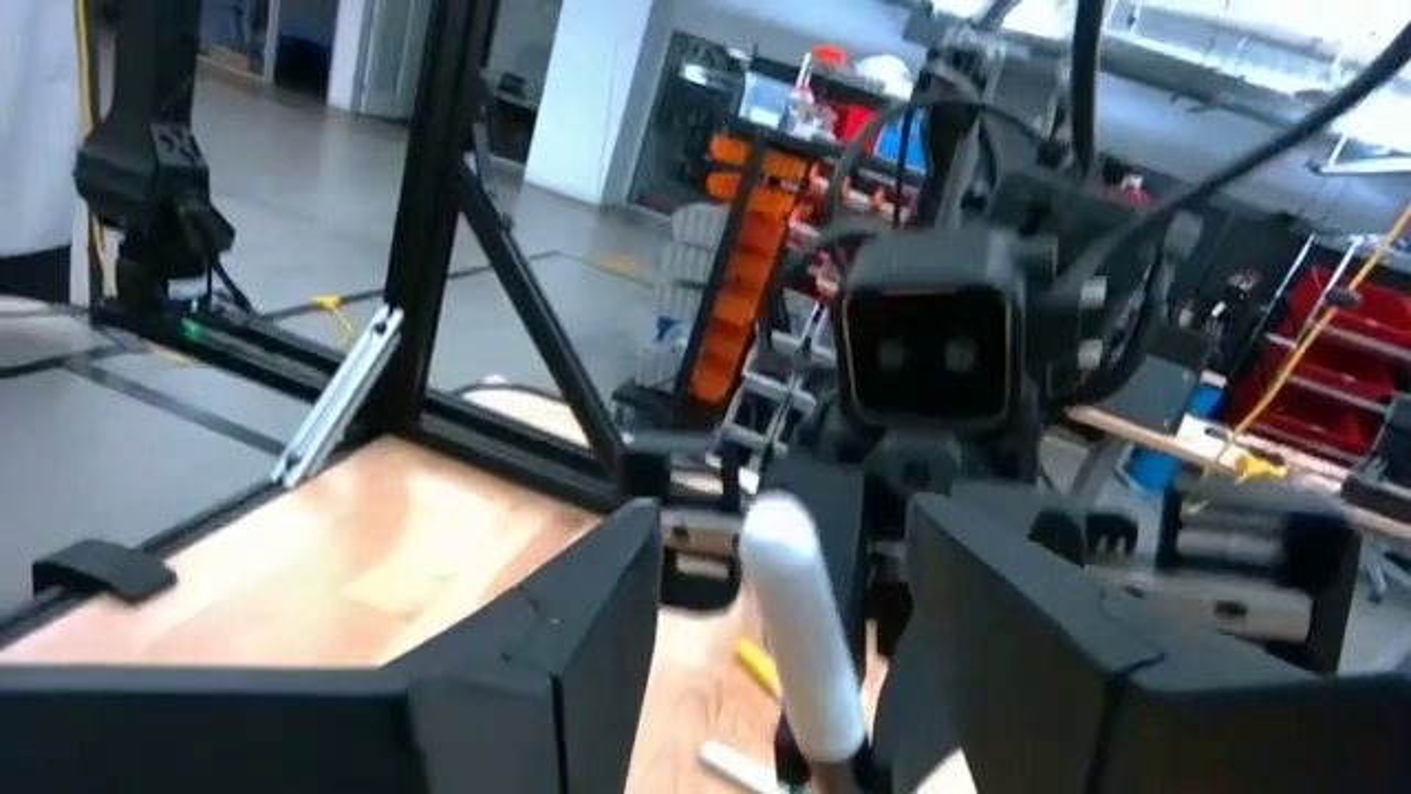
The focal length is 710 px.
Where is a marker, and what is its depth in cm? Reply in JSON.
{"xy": [781, 552], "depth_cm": 10.6}
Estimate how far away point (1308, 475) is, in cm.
194.9
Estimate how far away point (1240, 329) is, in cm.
373.5
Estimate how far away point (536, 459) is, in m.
0.591
